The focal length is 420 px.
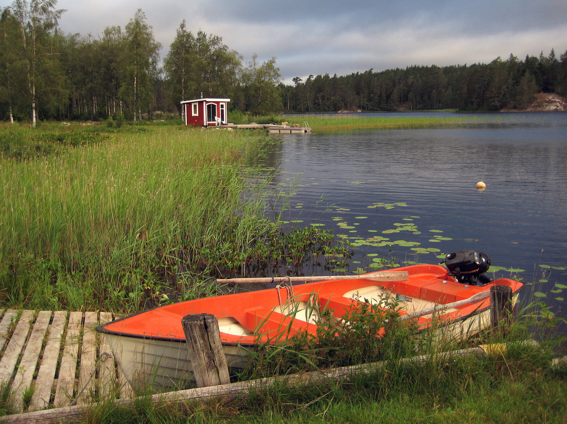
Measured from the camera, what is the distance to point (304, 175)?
48.6 ft

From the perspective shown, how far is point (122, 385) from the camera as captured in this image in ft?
9.49

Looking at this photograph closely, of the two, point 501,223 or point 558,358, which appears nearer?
point 558,358

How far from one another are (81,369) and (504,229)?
25.4ft

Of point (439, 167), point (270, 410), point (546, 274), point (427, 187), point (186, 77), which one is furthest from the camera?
point (186, 77)

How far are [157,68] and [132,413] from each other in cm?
5612

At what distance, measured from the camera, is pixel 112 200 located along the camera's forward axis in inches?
211

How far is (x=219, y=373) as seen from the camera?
102 inches

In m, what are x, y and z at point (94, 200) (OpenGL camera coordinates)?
(-2.34, 0.14, -5.19)

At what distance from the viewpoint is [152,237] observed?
553cm

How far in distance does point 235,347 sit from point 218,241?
3.65m

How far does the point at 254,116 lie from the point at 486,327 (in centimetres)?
5113

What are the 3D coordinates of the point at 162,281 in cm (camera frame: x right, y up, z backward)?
(-154, -89, -532)

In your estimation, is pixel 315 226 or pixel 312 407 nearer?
pixel 312 407

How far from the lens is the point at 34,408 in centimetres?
258

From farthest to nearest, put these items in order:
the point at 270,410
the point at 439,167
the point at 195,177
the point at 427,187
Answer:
the point at 439,167, the point at 427,187, the point at 195,177, the point at 270,410

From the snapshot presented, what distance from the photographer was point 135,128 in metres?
24.3

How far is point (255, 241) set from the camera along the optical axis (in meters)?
6.88

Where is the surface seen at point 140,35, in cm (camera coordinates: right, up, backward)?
(-1260, 1551, -3681)

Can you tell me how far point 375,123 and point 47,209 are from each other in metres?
45.8

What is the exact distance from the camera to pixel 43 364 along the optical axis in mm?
3043

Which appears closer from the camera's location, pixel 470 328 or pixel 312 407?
pixel 312 407

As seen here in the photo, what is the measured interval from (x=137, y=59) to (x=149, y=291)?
3572cm
